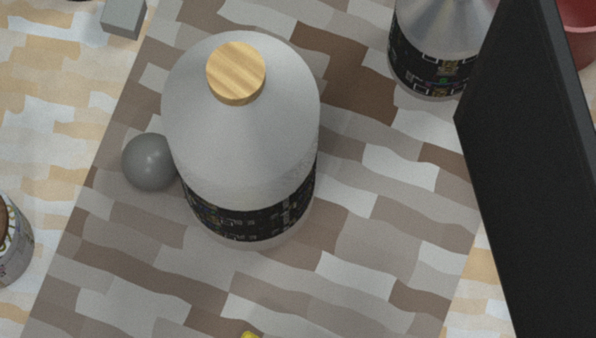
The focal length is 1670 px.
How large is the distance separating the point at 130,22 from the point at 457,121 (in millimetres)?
261

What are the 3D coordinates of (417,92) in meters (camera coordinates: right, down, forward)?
(0.082, -0.052, 1.147)

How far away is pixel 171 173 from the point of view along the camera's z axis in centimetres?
112.1

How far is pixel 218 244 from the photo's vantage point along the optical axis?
1.14 m

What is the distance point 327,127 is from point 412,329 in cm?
15.1

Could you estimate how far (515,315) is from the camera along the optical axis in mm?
982

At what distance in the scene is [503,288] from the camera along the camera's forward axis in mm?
1003

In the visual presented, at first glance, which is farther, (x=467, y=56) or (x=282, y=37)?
(x=282, y=37)

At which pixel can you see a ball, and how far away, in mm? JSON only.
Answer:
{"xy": [148, 162], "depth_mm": 1112}

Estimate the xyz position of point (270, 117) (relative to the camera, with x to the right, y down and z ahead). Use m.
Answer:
(-0.015, -0.027, 0.879)

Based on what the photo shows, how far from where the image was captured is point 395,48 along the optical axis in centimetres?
110.6

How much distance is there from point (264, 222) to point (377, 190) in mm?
138

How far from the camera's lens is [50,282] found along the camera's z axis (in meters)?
1.14

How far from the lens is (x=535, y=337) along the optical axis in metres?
0.93

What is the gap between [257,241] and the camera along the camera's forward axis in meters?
1.10

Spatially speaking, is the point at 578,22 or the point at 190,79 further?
the point at 578,22

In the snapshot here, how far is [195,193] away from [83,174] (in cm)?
17.9
